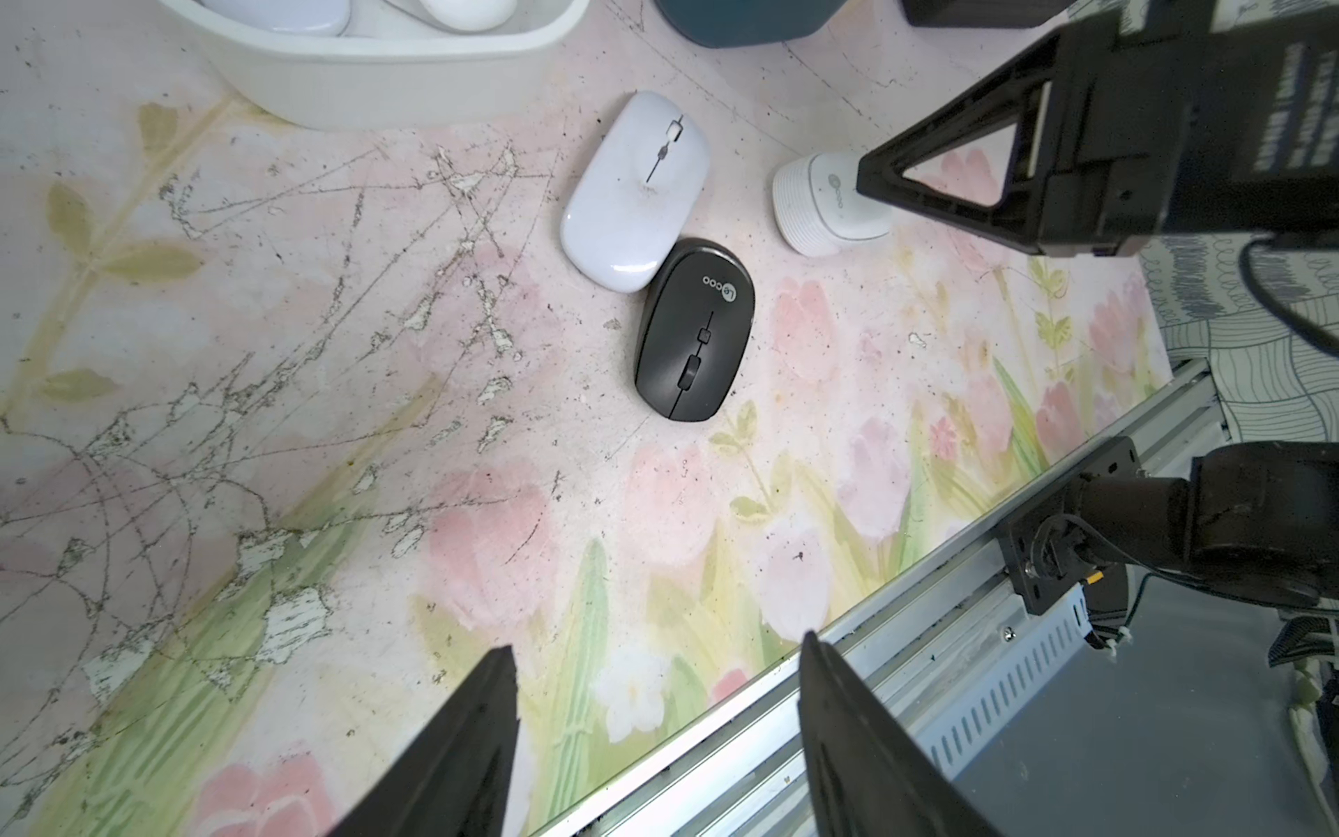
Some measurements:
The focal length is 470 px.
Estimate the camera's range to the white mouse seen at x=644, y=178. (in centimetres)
24.2

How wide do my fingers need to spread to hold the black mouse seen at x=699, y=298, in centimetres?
5.8

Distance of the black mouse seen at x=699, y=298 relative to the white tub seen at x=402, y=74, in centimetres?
15.1

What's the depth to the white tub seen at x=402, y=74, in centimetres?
18.2

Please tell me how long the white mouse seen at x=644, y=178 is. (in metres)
0.107

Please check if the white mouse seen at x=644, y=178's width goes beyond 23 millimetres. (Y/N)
Y

